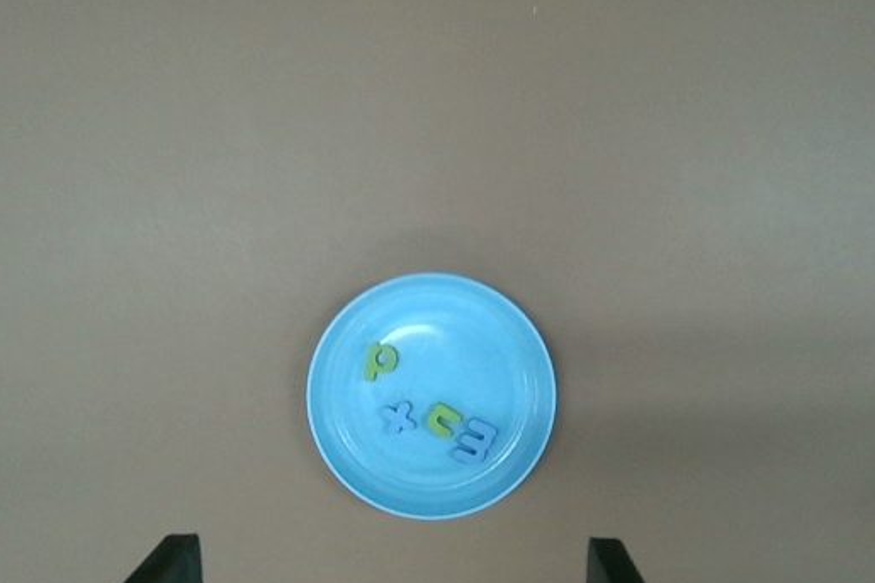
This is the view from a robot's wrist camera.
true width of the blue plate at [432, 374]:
19.8 cm
